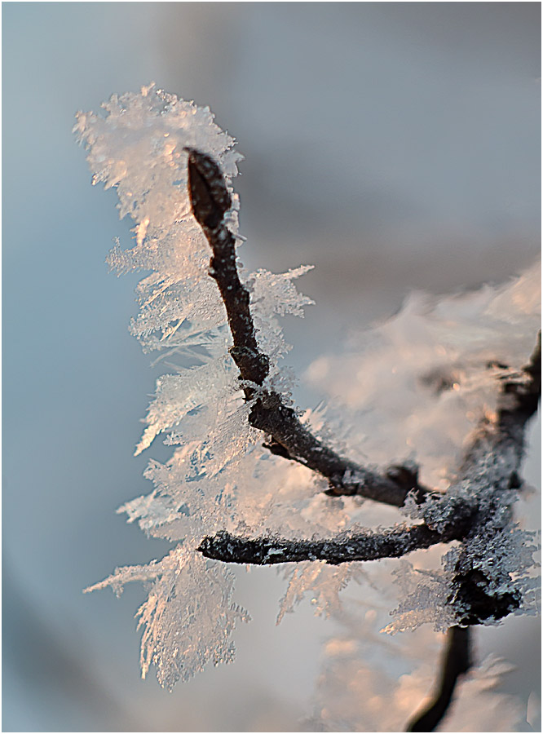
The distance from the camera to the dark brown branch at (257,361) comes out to 6.4 cm.
